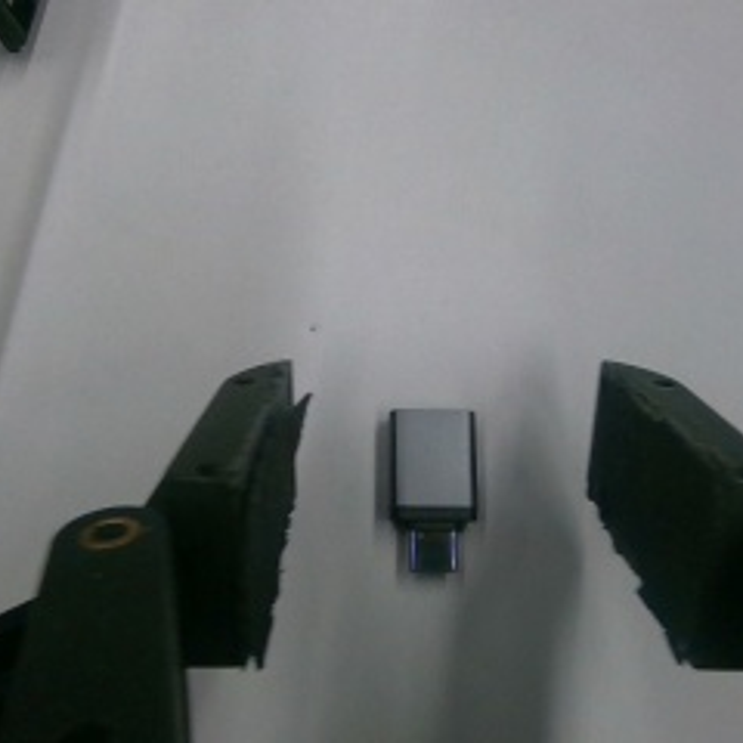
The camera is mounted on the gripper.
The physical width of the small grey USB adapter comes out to 14 mm.
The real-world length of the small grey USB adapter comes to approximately 26 mm.
